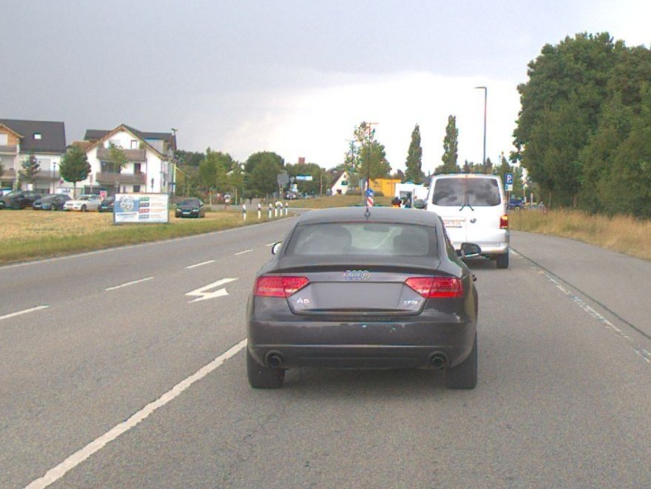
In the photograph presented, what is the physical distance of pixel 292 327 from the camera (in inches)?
340

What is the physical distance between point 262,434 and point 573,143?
6666 centimetres

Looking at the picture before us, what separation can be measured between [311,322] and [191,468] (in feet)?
5.94

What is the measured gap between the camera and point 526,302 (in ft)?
57.0

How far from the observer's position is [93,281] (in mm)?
22397

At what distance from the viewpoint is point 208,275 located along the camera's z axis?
961 inches

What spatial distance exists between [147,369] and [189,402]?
1.93m

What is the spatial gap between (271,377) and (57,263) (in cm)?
2023

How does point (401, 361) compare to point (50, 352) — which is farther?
point (50, 352)

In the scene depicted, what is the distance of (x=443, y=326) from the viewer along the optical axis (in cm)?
853

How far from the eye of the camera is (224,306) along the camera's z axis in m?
17.1

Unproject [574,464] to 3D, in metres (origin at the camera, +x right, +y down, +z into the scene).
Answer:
(1.44, 1.22, 6.82)

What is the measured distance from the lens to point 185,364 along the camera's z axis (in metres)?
11.2

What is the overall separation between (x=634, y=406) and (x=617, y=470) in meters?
2.00

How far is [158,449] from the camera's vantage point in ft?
24.2

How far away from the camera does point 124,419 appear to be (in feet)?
27.7

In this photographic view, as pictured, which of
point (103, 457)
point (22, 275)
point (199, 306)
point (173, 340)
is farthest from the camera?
point (22, 275)

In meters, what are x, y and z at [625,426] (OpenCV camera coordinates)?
(2.02, 1.17, 7.89)

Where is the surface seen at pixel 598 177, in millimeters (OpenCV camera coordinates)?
(14600, -3417, 62516)

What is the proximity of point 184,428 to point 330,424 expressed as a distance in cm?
97

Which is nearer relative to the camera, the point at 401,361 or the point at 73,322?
the point at 401,361

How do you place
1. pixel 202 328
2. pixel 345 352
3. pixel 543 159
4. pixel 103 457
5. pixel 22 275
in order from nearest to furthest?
1. pixel 103 457
2. pixel 345 352
3. pixel 202 328
4. pixel 22 275
5. pixel 543 159
